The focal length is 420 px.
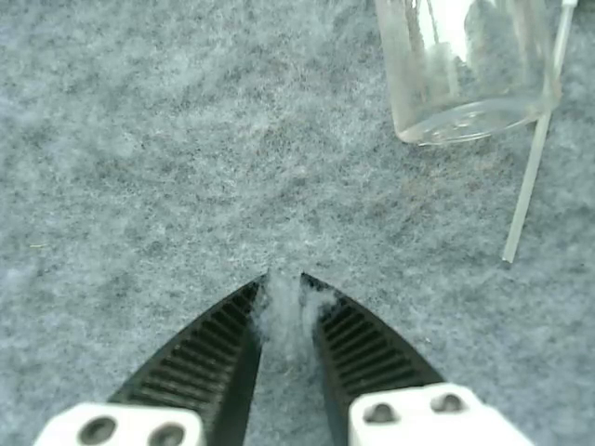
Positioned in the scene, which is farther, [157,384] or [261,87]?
[261,87]

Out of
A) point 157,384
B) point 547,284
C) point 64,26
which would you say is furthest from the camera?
point 64,26

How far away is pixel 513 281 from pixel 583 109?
0.059 meters

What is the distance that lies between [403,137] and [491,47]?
3.0cm

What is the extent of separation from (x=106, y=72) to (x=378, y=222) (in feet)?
0.356

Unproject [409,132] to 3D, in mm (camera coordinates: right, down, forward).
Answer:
(30, -25, 114)

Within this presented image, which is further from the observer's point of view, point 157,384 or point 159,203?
point 159,203

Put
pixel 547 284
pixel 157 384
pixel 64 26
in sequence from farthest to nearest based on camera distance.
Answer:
1. pixel 64 26
2. pixel 547 284
3. pixel 157 384

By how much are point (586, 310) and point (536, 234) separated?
2.7cm

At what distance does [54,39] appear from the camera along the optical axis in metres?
0.152

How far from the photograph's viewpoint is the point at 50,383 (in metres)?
0.142

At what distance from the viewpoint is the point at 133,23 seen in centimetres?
14.9

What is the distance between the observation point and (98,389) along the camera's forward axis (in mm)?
141

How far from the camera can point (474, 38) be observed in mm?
105

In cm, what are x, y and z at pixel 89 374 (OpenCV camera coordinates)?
(-7.0, 5.1, 14.1)

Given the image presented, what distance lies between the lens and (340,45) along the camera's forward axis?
14.1cm

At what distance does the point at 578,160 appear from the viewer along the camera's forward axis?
131 millimetres

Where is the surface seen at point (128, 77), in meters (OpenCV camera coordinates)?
(-0.059, -0.051, 0.148)

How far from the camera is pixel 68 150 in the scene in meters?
0.148

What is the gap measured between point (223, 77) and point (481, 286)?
109mm

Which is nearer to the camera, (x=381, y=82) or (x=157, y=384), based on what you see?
(x=157, y=384)

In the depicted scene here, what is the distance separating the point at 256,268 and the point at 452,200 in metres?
0.067

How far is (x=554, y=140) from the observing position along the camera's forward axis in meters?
0.132
